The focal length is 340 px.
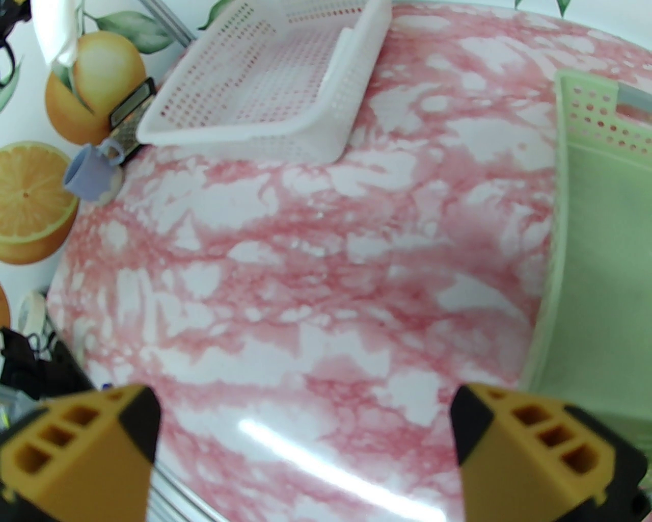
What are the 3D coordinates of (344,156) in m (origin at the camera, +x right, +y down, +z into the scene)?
(0.038, -0.090, 0.336)

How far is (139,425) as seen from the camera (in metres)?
0.078

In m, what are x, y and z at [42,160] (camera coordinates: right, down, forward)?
(-0.571, -0.185, 0.536)

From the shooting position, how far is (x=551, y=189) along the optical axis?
8.95 inches

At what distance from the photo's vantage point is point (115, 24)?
22.02 inches

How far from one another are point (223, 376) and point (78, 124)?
653 mm

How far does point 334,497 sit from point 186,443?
0.164 m

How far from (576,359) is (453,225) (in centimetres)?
15.3

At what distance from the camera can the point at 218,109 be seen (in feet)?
1.405

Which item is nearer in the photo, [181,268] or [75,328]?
[181,268]

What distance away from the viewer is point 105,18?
53.1 centimetres

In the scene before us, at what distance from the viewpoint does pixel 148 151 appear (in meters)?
0.533

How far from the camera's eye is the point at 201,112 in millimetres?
412

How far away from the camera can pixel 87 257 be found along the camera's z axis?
50.7 centimetres

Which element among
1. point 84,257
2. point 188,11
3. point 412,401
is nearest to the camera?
point 412,401

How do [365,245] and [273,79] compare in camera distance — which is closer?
[365,245]

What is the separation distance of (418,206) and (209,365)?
0.810 ft

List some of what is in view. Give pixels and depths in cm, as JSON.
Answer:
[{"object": "white basket", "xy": [229, 138], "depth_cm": 25.8}, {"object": "pink marbled worktop", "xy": [306, 284], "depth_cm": 30.0}]
